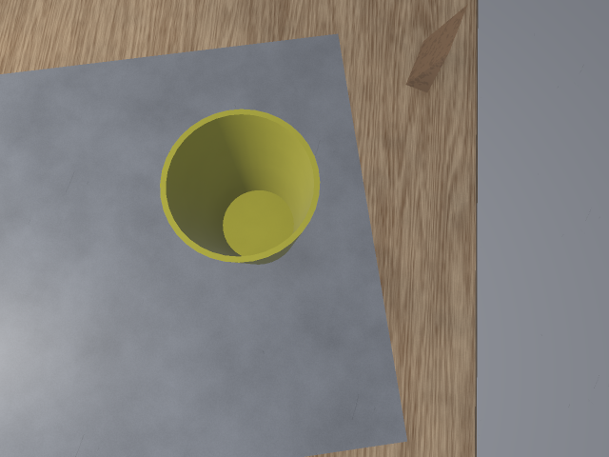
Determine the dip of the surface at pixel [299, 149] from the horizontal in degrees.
82°
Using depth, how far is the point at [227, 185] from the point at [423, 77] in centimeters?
16.8 centimetres
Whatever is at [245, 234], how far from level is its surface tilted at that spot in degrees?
0°
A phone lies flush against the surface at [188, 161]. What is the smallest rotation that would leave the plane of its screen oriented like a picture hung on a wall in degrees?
7°
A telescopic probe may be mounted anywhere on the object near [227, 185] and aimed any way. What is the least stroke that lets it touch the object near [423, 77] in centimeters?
13.2 centimetres
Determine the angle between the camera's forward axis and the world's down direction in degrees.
12°
